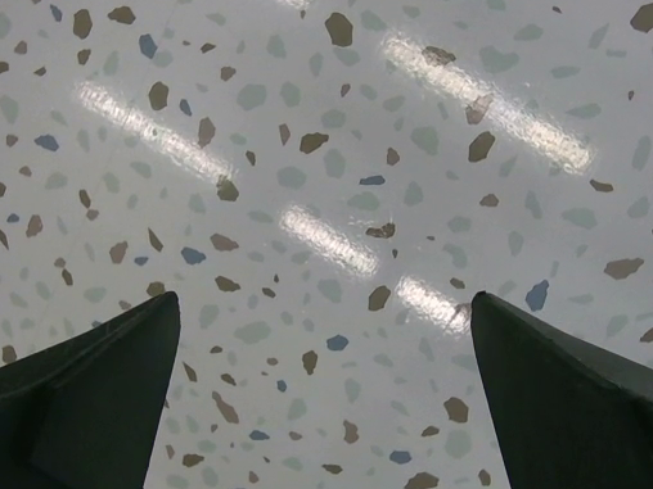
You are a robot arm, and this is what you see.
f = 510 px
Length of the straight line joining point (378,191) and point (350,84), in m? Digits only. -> 0.070
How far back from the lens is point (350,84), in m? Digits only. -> 0.316
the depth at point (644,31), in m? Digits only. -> 0.278
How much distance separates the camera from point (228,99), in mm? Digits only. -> 333
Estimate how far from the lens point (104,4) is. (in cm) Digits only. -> 33.3
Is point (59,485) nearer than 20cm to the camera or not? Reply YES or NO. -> YES.
